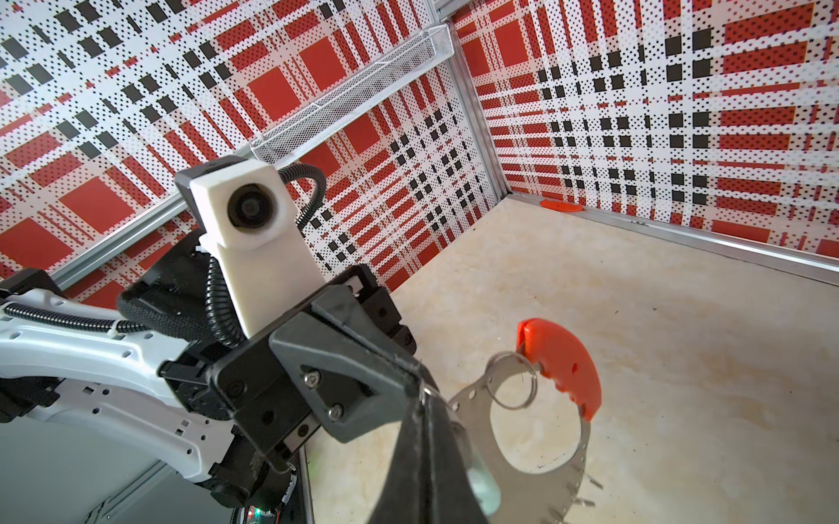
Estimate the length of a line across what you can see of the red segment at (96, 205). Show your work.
Actual span ≈ 6.8 cm
Edges: (83, 219), (111, 190)
Span in pixels = sqrt((111 - 83)^2 + (219 - 190)^2) = 40 px
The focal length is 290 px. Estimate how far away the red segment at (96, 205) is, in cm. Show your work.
Depth = focal length * actual span / span in pixels = 290 * 6.8 / 40 = 49.3 cm
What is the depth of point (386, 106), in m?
0.692
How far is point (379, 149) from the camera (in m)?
0.714
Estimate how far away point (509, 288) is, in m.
0.589
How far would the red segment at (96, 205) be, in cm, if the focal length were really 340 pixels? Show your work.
Depth = focal length * actual span / span in pixels = 340 * 6.8 / 40 = 57.8 cm
